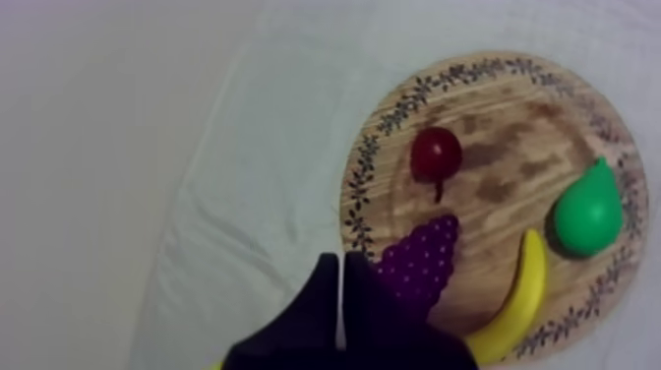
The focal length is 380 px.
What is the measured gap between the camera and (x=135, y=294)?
0.516 metres

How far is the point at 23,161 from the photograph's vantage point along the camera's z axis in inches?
12.48

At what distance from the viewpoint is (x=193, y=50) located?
1.523 feet

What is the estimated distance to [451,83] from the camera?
1.262 ft

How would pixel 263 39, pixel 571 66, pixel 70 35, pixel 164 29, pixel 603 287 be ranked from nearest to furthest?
pixel 603 287, pixel 70 35, pixel 571 66, pixel 164 29, pixel 263 39

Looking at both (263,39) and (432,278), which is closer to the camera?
(432,278)

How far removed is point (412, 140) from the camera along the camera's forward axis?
0.397 m

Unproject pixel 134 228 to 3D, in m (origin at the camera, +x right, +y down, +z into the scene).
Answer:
(-0.275, 0.057, 0.482)

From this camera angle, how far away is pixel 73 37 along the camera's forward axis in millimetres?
319

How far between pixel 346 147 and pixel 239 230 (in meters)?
0.173

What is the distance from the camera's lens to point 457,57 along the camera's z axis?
0.382 m

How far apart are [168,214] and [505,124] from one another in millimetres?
464

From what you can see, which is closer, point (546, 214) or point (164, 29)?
point (546, 214)

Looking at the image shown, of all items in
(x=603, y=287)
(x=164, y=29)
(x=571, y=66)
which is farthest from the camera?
(x=164, y=29)

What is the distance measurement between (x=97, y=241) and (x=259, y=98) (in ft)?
0.961

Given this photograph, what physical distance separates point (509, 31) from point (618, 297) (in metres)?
0.311

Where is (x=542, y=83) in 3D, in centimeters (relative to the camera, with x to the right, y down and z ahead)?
(22.3, -11.0, 34.4)

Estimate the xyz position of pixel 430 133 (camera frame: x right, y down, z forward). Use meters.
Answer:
(0.094, -0.052, 0.349)

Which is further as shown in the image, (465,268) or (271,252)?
(271,252)

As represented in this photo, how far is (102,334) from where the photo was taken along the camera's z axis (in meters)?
0.475

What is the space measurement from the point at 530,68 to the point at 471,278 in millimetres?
230

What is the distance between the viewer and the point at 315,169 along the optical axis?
44.6cm

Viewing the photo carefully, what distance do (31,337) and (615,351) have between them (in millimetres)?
701
